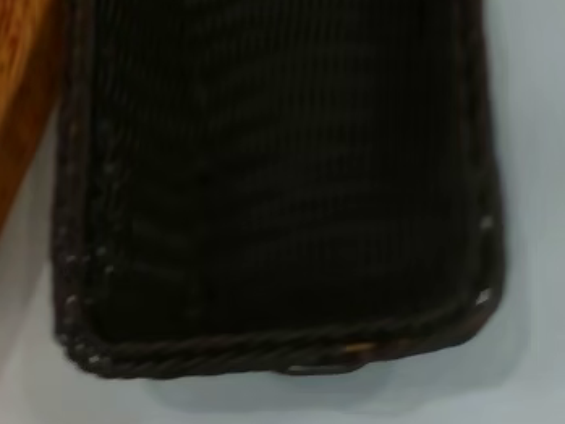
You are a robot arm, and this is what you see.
What distance separates the point at [120, 5] from the camera? (in centimetres) -> approx. 56.1 cm
Please identify which of the point at [334, 149] and the point at [502, 248] is nearest the camera. -> the point at [502, 248]
Quick one: depth of the point at [407, 72]? (in centimetres) -> approx. 55.7 cm
Determine whether the point at [204, 31] is positioned at a distance of less than 40 cm from the camera. -> no
Report the depth value at the point at [156, 49]. (in centimetres) -> approx. 58.1 cm
what is distance of the point at [389, 46] to the camera
(in centimetres) -> approx. 56.7 cm
If you stretched a string from the point at [156, 49] straight to the point at [502, 248], how long would it be? (in centimetres) -> approx. 26.6 cm
